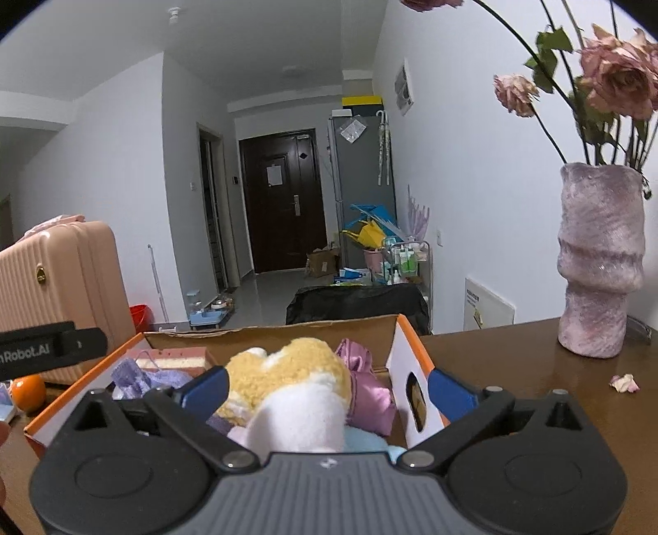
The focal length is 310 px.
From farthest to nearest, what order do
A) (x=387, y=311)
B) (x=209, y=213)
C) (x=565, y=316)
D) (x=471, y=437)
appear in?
(x=209, y=213) > (x=387, y=311) > (x=565, y=316) > (x=471, y=437)

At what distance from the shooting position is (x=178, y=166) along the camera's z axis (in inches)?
97.67

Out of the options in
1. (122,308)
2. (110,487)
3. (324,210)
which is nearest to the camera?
(110,487)

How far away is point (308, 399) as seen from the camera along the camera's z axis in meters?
0.159

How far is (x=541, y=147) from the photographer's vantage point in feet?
1.938

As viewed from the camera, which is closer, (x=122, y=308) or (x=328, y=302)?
(x=122, y=308)

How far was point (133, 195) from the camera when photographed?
225.3 cm

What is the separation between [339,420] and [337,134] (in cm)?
286.6

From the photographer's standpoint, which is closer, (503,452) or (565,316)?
(503,452)

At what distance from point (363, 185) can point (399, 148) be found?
550 millimetres

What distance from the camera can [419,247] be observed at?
1.780m

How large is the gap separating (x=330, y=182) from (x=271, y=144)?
1098 millimetres

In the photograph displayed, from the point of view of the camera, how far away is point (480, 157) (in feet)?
3.179

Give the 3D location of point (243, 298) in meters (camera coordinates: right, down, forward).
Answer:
(-1.020, 0.015, 3.521)

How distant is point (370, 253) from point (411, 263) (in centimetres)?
80.8

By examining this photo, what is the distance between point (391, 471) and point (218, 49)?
3.433 meters

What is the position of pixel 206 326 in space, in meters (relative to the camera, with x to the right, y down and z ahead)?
(-1.143, 0.274, 2.671)

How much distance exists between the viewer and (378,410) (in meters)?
0.214

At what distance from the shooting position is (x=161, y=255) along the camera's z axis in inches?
95.70

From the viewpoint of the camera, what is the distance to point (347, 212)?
276.5 centimetres

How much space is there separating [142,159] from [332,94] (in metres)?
2.844

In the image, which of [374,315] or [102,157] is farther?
[102,157]

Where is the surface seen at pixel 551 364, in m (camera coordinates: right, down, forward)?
(0.273, 0.083, 0.299)
